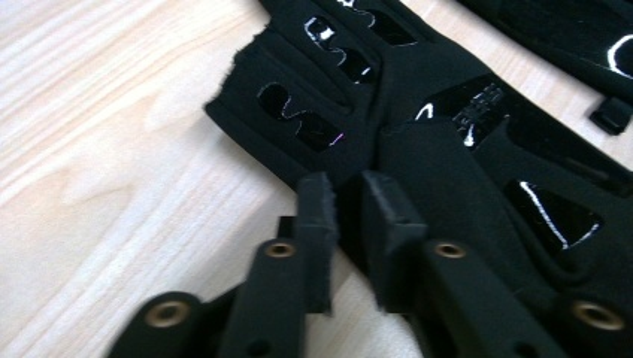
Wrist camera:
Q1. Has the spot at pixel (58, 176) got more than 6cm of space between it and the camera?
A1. Yes.

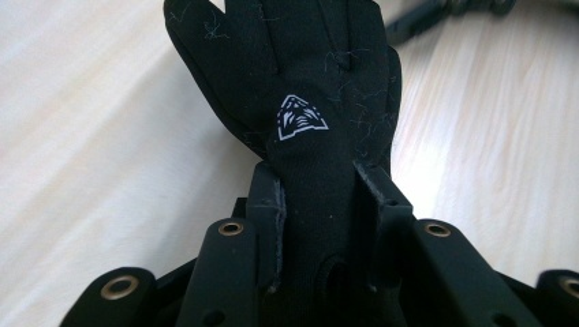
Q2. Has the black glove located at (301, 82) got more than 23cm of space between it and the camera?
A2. No.

